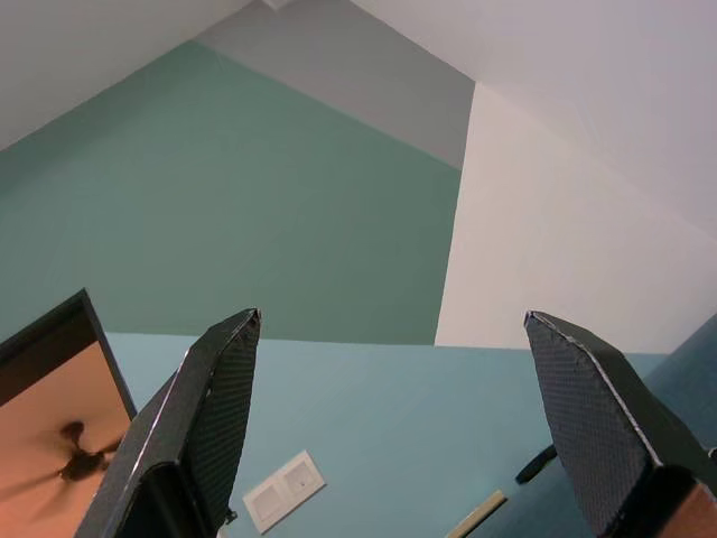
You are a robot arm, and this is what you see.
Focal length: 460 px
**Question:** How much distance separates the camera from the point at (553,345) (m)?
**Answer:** 0.097 meters

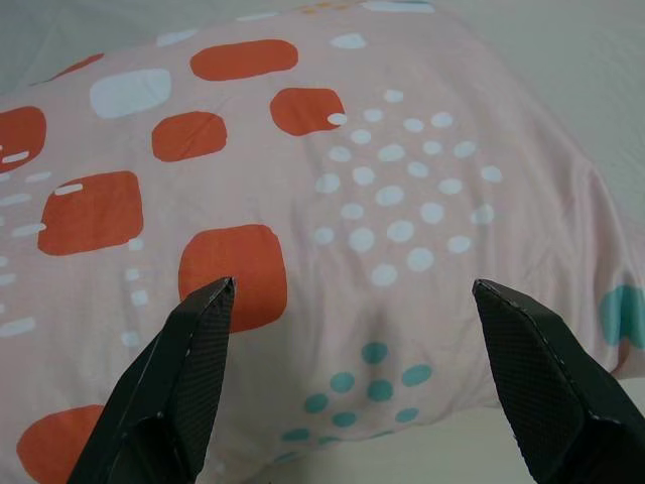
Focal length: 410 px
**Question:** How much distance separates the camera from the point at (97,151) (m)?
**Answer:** 0.239 meters

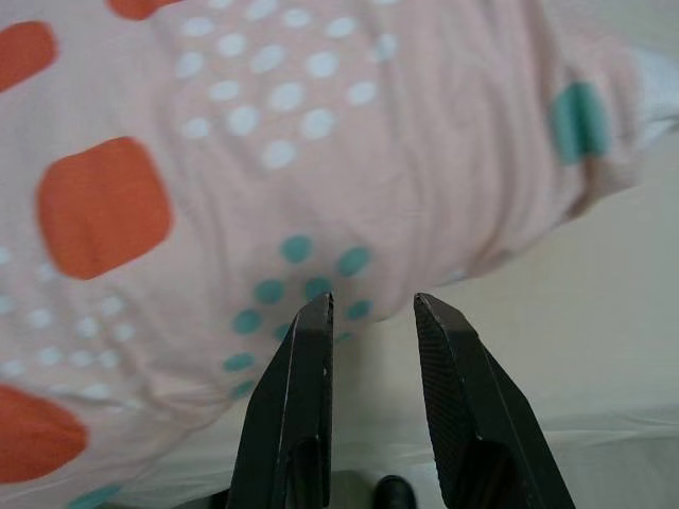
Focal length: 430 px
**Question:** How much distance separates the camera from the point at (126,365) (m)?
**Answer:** 0.189 meters

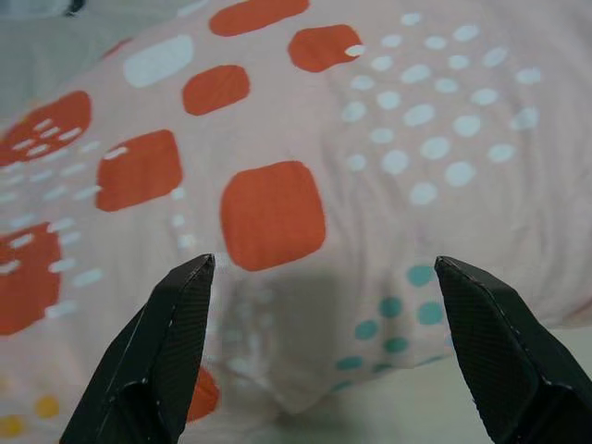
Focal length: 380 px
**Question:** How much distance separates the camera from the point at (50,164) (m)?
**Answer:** 0.242 meters

